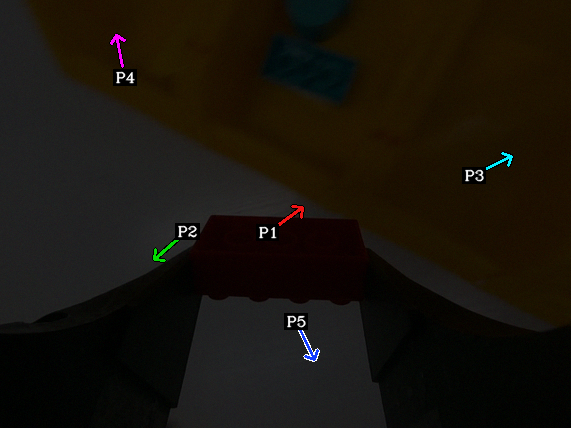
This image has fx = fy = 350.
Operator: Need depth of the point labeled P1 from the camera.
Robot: 28.1 cm
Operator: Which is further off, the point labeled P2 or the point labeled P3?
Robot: the point labeled P2
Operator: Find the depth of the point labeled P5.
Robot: 29.3 cm
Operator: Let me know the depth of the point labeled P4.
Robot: 28.2 cm
